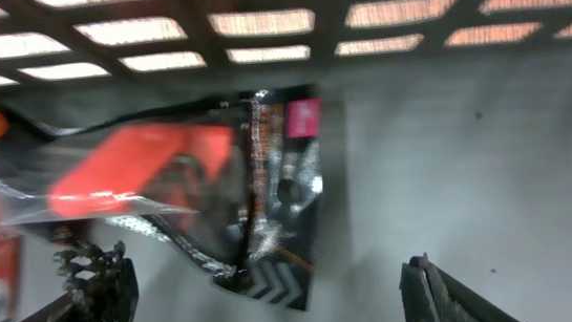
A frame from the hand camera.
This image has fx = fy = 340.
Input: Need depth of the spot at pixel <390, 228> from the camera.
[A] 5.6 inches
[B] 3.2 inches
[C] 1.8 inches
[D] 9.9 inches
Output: [A]
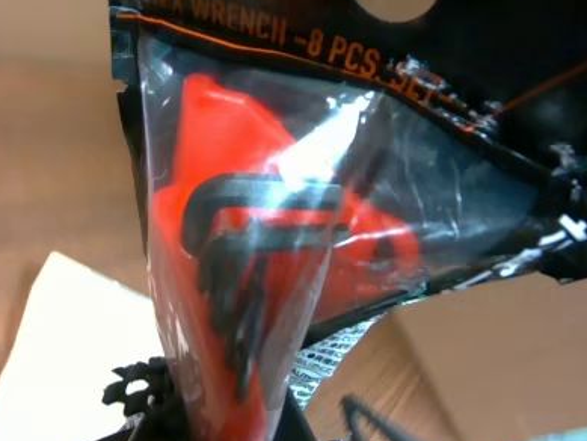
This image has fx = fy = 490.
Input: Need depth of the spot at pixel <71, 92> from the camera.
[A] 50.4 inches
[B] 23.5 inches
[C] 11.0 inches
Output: [B]
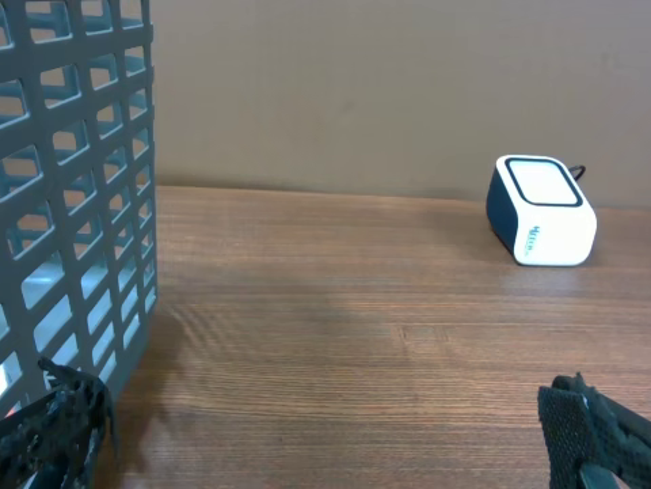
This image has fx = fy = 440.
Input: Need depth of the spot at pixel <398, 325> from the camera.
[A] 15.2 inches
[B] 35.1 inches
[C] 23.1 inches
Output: [A]
